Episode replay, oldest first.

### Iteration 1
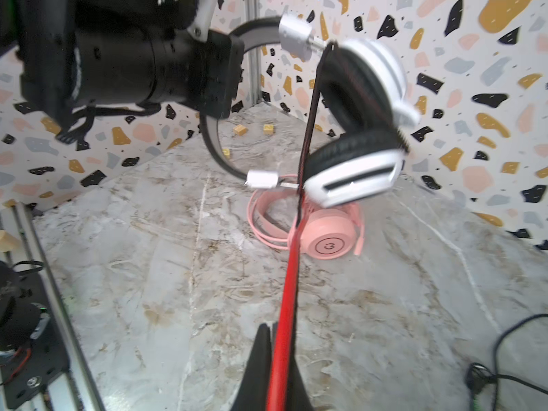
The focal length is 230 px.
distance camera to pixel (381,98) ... 20.5 centimeters

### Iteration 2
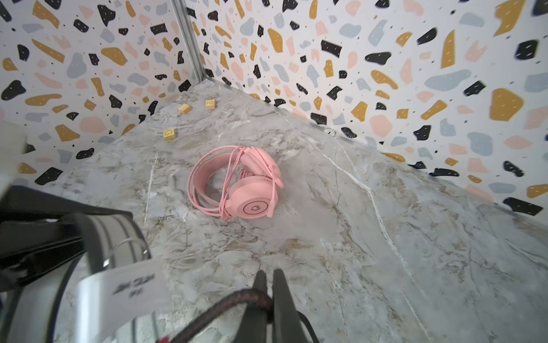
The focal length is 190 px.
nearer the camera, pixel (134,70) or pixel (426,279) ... Pixel (426,279)
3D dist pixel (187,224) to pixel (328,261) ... 31.1 centimeters
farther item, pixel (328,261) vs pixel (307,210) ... Pixel (307,210)
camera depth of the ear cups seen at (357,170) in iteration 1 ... 19.8 centimeters
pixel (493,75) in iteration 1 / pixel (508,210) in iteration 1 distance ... 27.1 centimeters
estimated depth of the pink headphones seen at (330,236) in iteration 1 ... 39.0 centimeters
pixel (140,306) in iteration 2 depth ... 11.3 centimeters
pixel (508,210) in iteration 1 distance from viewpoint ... 50.7 centimeters
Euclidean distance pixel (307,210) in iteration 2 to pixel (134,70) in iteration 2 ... 67.7 centimeters
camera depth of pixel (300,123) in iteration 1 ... 74.9 centimeters
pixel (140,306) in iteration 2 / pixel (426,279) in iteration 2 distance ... 45.5 centimeters
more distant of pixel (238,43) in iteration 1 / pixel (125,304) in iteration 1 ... Pixel (125,304) in iteration 1
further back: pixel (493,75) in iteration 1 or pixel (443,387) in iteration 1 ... Pixel (493,75) in iteration 1
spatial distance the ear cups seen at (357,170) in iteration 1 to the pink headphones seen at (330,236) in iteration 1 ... 20.9 centimeters
